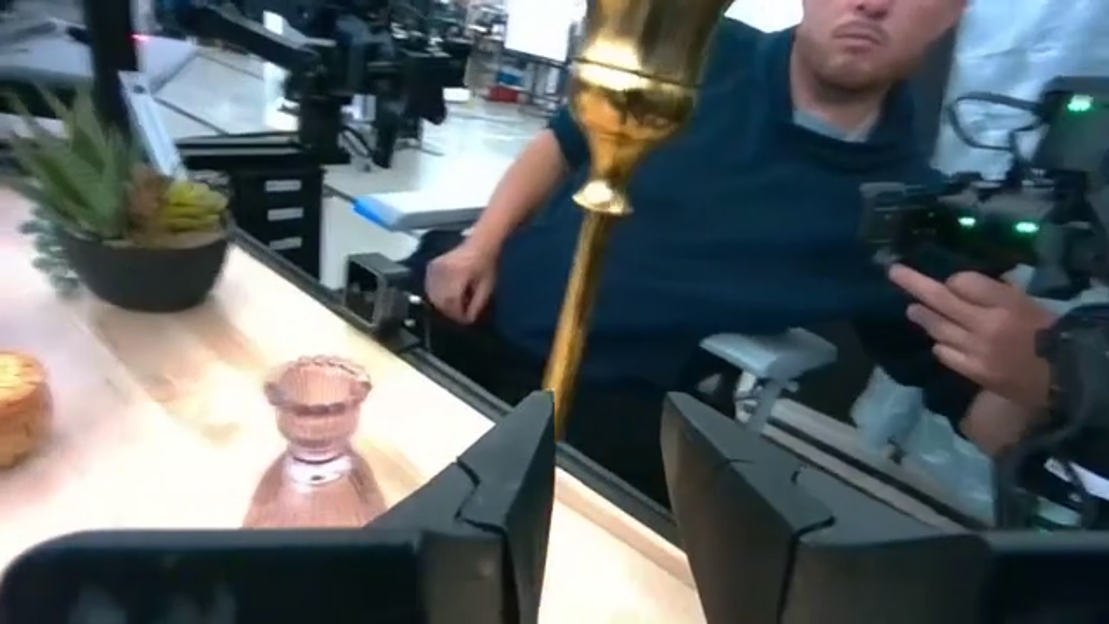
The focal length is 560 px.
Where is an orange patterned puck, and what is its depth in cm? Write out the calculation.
Position in the image: (25, 390)
Edge pixels: (25, 356), (25, 456)
Size in the image = 456 − 356 = 100 px
Real size ≈ 4.6 cm
Distance from the camera = focal length × real size ÷ size in the image = 560 × 4.6 ÷ 100 = 25.8 cm
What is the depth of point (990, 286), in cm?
32.9
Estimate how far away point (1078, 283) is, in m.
0.30
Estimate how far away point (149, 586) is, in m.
0.04
